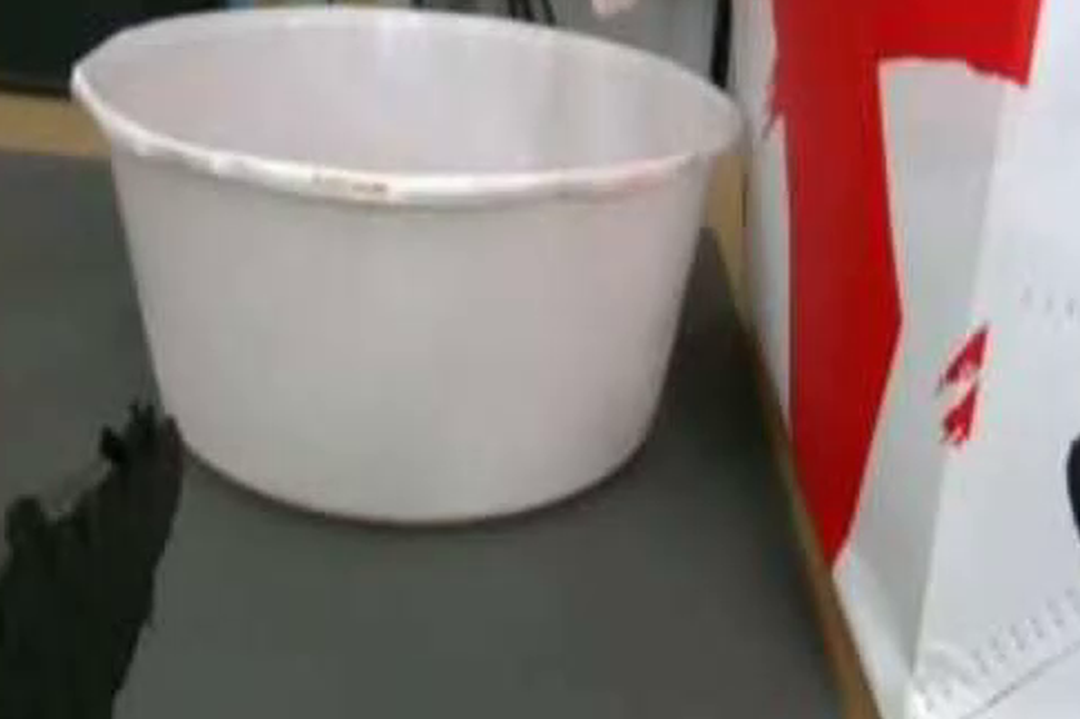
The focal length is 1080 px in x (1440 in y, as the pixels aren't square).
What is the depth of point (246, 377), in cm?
33.5
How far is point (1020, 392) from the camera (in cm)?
24.7
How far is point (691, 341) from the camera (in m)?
0.511
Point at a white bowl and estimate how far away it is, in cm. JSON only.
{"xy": [408, 228], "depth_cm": 30.1}
